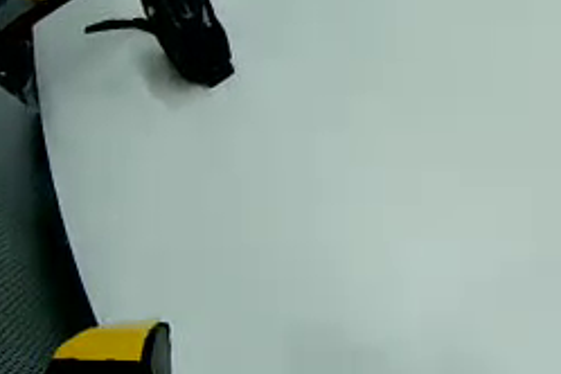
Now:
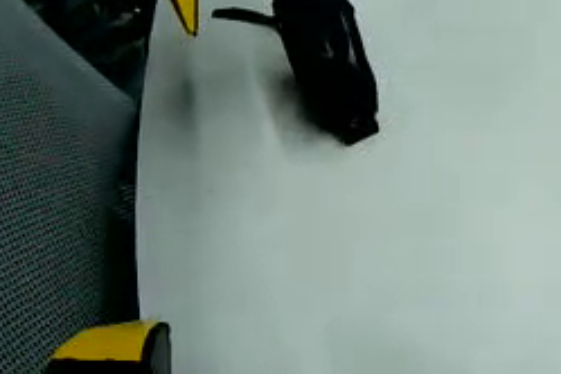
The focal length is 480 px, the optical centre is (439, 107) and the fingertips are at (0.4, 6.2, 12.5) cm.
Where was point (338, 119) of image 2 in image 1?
[203, 69]
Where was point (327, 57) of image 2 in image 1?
[187, 17]
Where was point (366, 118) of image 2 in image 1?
[223, 63]
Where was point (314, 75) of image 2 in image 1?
[178, 39]
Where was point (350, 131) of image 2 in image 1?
[212, 75]
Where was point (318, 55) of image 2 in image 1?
[180, 17]
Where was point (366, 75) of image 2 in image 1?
[218, 30]
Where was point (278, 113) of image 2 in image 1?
[155, 82]
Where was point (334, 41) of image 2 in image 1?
[191, 4]
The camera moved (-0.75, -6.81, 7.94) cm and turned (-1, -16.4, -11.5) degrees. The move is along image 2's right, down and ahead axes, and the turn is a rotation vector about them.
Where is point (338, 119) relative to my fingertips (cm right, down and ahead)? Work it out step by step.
Match in image 1: (203, 69)
Lens distortion: too large to triangulate
Estimated depth ~ 28.6 cm
Right of the camera = (x - centre x) * depth / focal length = (338 - 439) * 28.6 / 480 = -6.0 cm
Down from the camera = (y - centre y) * depth / focal length = (119 - 107) * 28.6 / 480 = 0.7 cm
From the fingertips = (right, down, depth) - fingertips = (-6.0, 0.7, 28.6) - (0.4, 6.2, 12.5) = (-6.4, -5.5, 16.1) cm
Would closing now pinch that exact spot? no
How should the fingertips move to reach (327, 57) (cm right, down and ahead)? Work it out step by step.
Match in image 1: (187, 17)
Lens distortion: too large to triangulate
Estimated depth ~ 27.0 cm
Right of the camera = (x - centre x) * depth / focal length = (327 - 439) * 27.0 / 480 = -6.3 cm
Down from the camera = (y - centre y) * depth / focal length = (57 - 107) * 27.0 / 480 = -2.8 cm
From the fingertips = (right, down, depth) - fingertips = (-6.3, -2.8, 27.0) - (0.4, 6.2, 12.5) = (-6.7, -9.0, 14.5) cm
Would closing now pinch that exact spot? no
